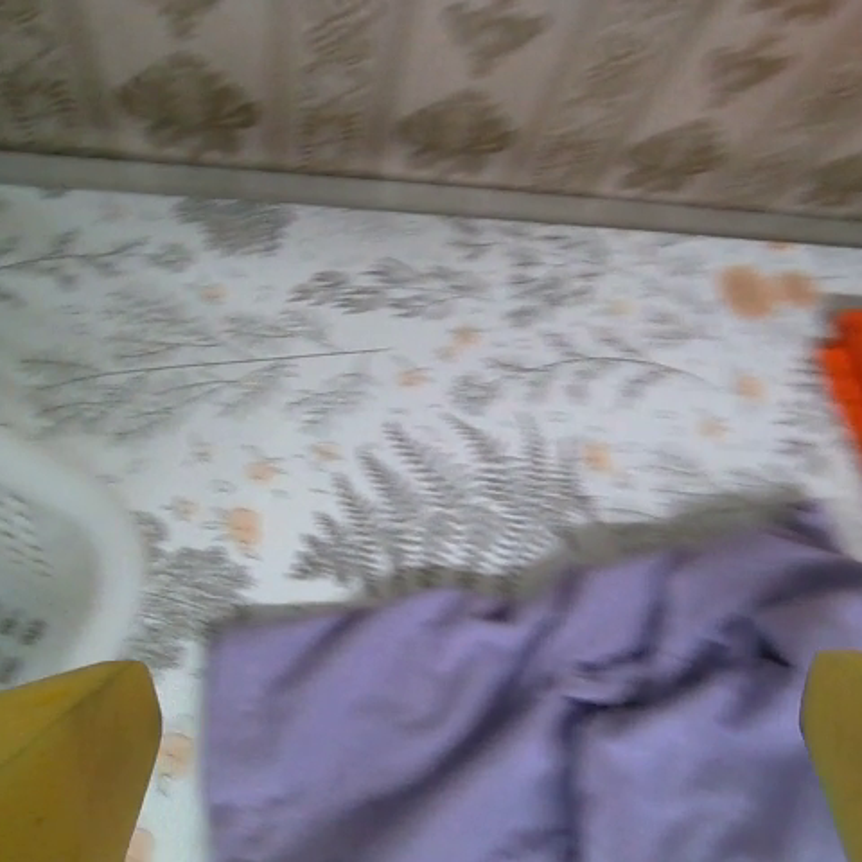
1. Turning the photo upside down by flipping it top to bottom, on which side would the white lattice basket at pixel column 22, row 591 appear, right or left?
left
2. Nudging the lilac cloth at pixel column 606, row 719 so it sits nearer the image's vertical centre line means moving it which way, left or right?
left
